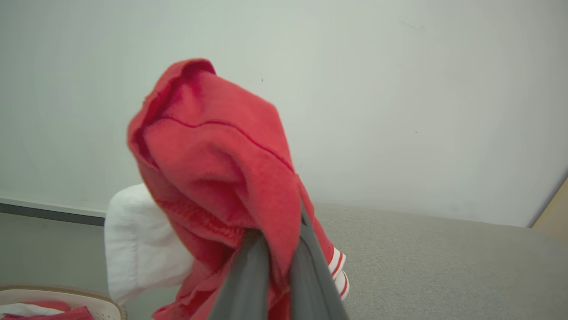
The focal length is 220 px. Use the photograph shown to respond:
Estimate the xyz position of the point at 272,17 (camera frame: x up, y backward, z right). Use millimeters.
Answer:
(423, -562, -27)

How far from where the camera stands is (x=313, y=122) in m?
0.678

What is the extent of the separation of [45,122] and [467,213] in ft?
5.030

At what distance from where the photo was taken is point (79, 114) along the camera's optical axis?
0.600 metres

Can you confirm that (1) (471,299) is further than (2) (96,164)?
No

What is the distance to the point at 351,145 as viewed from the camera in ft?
2.358

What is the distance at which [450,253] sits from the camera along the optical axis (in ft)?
1.356

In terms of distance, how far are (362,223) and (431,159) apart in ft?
1.623

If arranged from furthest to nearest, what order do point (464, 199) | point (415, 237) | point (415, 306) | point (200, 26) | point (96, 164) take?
point (464, 199) → point (96, 164) → point (200, 26) → point (415, 237) → point (415, 306)

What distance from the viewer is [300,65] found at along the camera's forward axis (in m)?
0.612

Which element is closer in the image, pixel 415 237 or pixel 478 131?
pixel 415 237

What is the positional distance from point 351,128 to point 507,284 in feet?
1.700

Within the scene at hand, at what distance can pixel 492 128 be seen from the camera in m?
0.735

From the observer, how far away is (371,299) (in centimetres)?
29.4

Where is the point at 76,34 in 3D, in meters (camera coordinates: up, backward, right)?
(0.374, -0.527, -0.540)

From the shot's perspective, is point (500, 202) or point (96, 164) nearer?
point (96, 164)

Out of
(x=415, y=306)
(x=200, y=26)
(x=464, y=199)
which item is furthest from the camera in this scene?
(x=464, y=199)

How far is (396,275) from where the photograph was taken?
340mm

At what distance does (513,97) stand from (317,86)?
0.706 m

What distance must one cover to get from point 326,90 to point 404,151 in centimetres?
35.2

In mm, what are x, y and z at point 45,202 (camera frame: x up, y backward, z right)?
(-87, -690, -801)

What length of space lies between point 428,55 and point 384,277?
663mm

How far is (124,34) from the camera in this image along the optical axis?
542 millimetres
